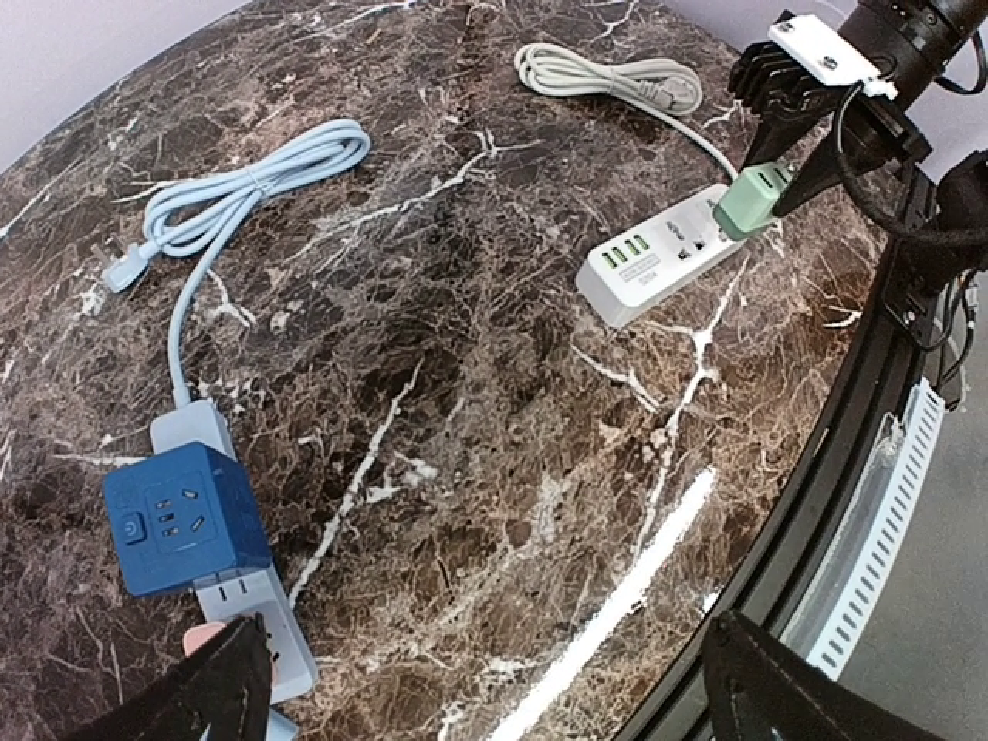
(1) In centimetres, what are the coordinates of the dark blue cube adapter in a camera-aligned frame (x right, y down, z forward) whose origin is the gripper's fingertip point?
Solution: (-12.9, 1.3, 10.6)
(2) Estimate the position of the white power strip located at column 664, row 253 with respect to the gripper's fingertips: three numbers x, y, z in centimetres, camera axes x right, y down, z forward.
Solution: (12.4, -13.5, 25.1)
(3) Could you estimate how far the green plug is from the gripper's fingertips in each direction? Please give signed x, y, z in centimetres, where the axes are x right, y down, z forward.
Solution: (15.3, -14.9, 18.6)
